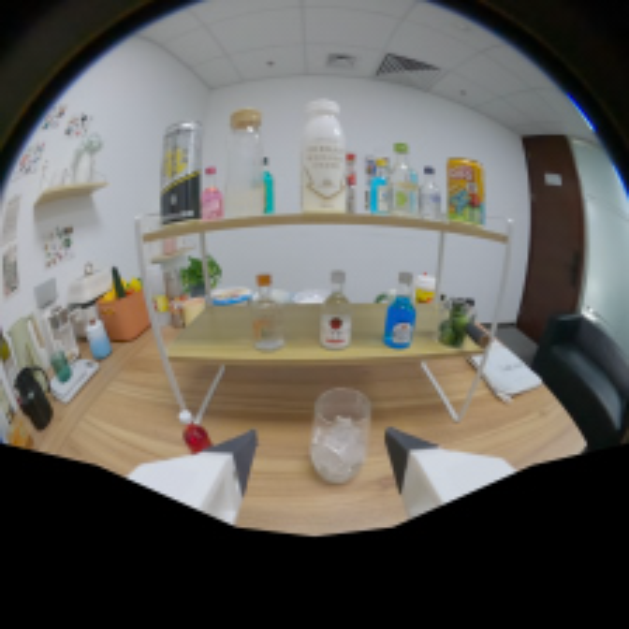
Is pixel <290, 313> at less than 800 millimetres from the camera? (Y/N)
Y
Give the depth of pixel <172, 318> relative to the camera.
73 centimetres
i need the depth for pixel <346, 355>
31 centimetres
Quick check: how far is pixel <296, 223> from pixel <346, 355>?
17 centimetres
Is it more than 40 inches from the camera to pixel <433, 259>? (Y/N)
Y
